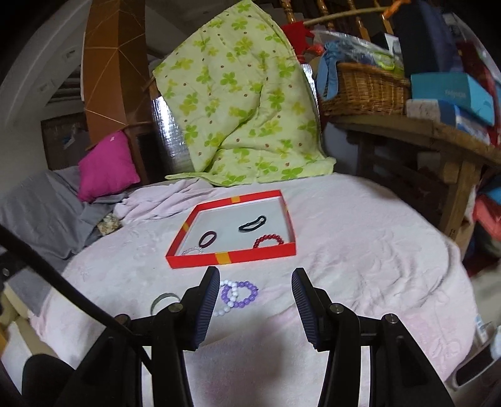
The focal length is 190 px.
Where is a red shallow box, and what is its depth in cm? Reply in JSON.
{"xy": [232, 257], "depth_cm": 35.8}
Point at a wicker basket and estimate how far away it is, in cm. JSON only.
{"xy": [365, 89], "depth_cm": 50.5}
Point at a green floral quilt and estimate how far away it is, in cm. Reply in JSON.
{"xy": [241, 103], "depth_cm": 88.6}
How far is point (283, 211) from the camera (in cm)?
50.2
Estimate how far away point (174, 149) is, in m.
1.122
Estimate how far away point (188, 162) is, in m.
1.133
